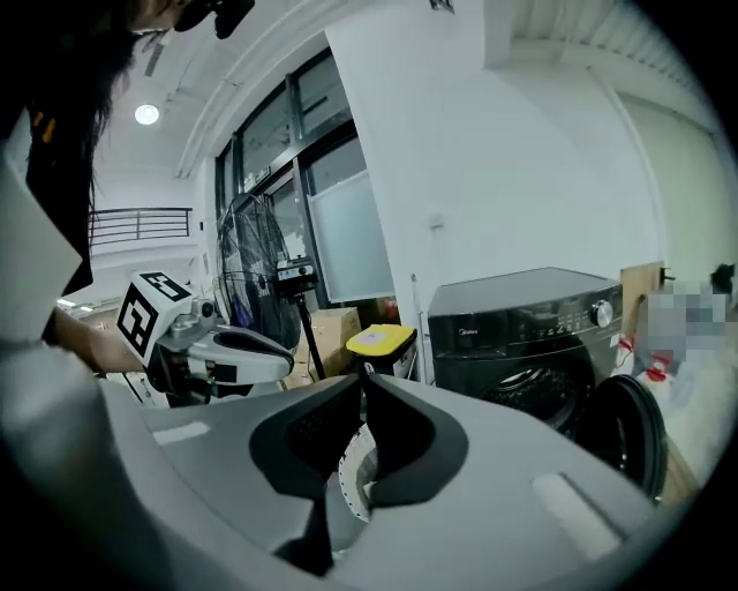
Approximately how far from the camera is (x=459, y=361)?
0.427 metres

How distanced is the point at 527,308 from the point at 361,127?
1527 millimetres

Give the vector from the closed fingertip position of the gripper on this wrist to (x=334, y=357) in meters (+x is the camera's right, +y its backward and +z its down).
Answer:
(-0.226, -1.091, 0.435)

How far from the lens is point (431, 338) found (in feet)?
1.507

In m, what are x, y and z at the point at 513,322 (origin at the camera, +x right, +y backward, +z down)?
(0.350, -0.339, 0.079)

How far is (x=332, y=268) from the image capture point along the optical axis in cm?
182.1

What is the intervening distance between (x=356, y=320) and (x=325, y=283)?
63.5cm

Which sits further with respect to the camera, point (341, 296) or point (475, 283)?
point (341, 296)

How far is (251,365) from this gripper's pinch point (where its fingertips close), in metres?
0.103

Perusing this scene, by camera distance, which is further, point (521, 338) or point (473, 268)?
point (473, 268)

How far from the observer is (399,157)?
3.308ft

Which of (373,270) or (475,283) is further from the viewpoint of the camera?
(373,270)

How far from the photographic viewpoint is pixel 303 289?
0.731 m

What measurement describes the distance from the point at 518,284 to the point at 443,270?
1.892 feet

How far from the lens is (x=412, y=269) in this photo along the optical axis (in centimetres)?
115.4

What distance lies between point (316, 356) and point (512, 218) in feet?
4.378

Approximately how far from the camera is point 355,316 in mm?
1519

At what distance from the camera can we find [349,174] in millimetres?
1565

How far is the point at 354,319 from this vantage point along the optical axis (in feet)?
4.899

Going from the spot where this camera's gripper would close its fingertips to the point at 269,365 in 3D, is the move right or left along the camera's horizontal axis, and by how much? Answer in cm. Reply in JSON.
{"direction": "left", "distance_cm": 8.4}

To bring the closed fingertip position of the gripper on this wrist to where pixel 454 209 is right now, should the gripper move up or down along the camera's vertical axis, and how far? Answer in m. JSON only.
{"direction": "up", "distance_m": 0.549}

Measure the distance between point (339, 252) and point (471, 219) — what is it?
1.227m

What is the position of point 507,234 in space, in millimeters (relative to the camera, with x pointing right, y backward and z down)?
(838, -843, -327)

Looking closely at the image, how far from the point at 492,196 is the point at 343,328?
1370 mm

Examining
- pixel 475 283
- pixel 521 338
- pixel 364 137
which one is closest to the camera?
pixel 521 338

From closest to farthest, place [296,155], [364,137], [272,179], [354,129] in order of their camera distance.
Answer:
[364,137] < [354,129] < [296,155] < [272,179]

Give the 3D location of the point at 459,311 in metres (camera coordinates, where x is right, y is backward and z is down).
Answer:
(0.244, -0.426, 0.056)
